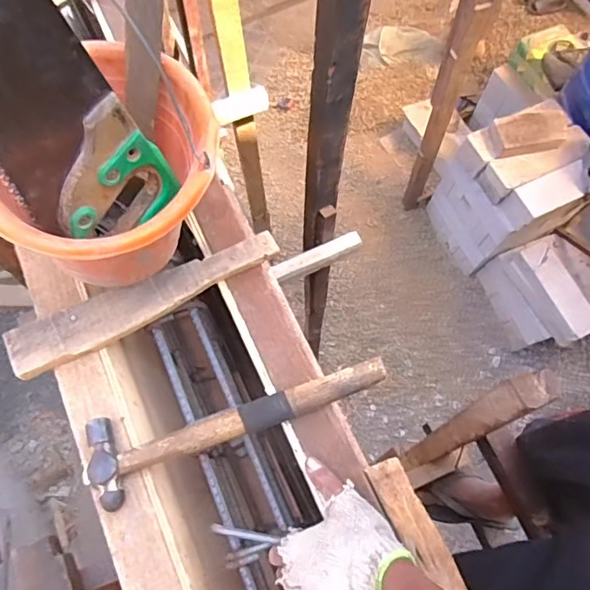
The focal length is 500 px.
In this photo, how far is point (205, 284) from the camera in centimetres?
59.7

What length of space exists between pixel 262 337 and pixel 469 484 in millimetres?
806

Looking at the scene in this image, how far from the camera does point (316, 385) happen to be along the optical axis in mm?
538

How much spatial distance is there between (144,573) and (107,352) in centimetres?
24.4

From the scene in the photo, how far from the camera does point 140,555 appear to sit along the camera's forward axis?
526mm

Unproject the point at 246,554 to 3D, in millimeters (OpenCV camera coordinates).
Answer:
(-53, 282, 547)

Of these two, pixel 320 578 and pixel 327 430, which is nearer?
pixel 320 578

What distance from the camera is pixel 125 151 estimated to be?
0.445m

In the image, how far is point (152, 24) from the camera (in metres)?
0.524

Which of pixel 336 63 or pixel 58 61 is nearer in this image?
pixel 58 61

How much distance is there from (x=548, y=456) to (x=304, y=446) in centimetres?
40.7

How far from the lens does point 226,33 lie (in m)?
1.335

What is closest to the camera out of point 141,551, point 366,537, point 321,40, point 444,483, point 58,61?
point 58,61

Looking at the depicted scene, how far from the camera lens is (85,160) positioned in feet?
1.412

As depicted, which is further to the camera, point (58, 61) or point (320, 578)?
point (320, 578)

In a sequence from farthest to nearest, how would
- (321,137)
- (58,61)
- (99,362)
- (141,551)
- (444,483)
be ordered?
(444,483) > (321,137) > (99,362) > (141,551) > (58,61)

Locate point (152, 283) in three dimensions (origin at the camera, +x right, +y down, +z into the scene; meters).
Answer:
(-0.169, -0.013, 0.595)

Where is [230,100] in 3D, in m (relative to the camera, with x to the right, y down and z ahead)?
(-0.195, -0.587, 1.523)

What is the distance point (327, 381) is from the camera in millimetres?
540

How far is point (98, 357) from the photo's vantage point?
23.47 inches

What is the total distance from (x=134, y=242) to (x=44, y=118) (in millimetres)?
117

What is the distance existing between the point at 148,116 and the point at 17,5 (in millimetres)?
249
